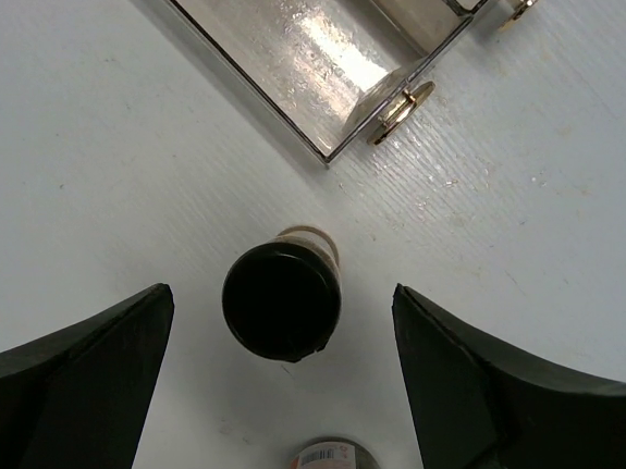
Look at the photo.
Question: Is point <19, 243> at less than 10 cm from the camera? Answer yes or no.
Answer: no

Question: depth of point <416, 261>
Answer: about 24.1 cm

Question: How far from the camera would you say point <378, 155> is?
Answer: about 23.8 cm

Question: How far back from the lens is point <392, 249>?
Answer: about 24.2 cm

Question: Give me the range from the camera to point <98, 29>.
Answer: about 23.9 cm

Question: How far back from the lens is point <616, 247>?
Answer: about 23.6 cm

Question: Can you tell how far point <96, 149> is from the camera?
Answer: about 24.4 cm

